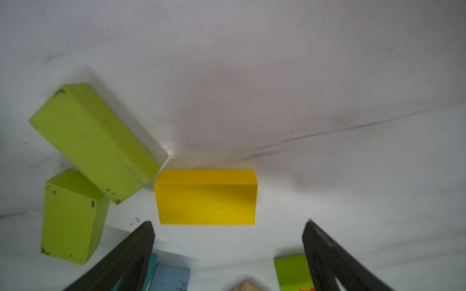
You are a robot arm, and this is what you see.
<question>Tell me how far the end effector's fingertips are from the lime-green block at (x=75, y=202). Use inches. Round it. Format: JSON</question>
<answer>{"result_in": 4}</answer>
